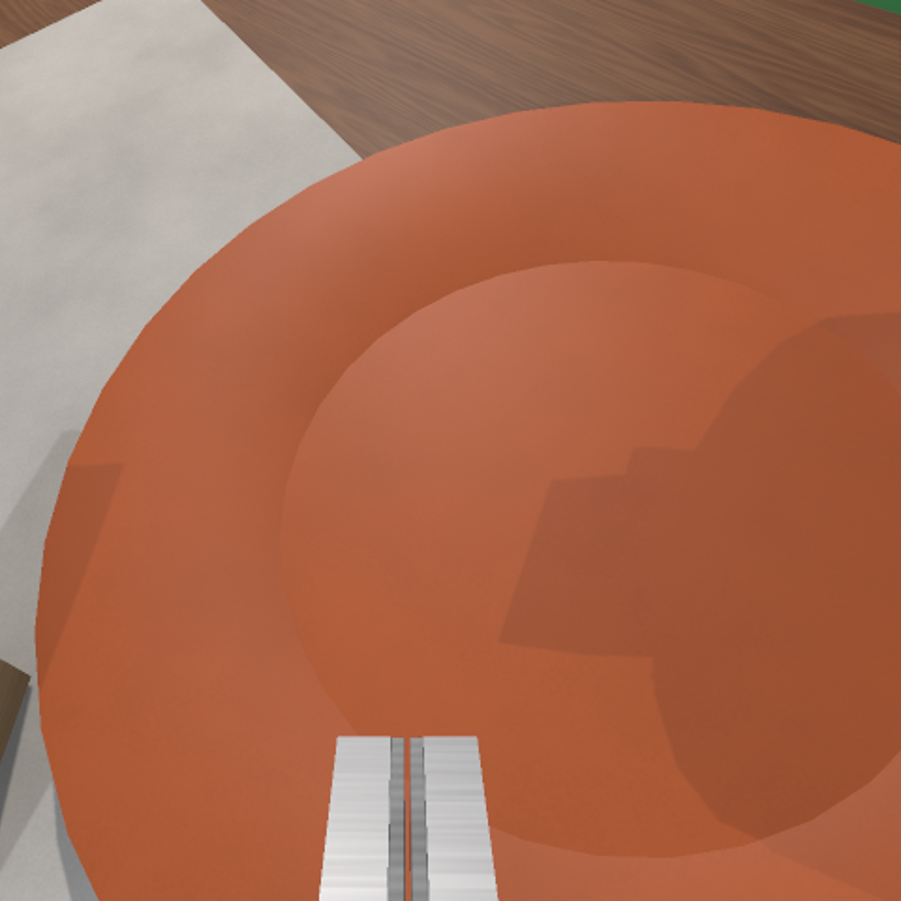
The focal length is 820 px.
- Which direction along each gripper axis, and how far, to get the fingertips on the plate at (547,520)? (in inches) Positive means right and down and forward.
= +1.2, -0.4, +2.9
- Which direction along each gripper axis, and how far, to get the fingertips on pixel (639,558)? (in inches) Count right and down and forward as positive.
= +1.9, -0.2, +2.5
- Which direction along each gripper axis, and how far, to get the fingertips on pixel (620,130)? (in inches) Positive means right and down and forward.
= +2.3, -3.6, +6.2
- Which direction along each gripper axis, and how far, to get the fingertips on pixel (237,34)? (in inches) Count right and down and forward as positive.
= -2.6, -5.2, +10.2
